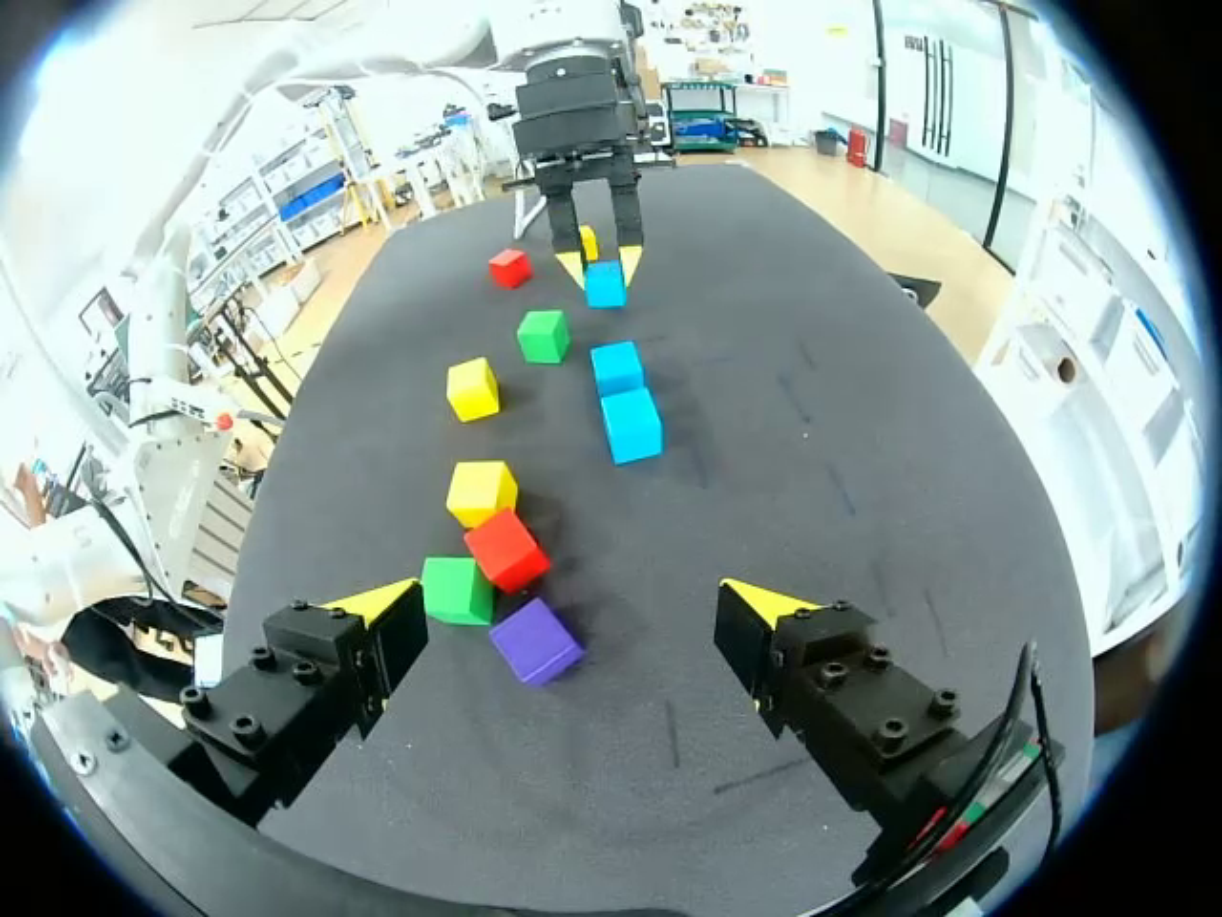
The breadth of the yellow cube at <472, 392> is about 35 mm.
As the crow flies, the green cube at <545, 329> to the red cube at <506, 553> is 173 mm.
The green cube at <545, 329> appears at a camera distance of 294 mm.
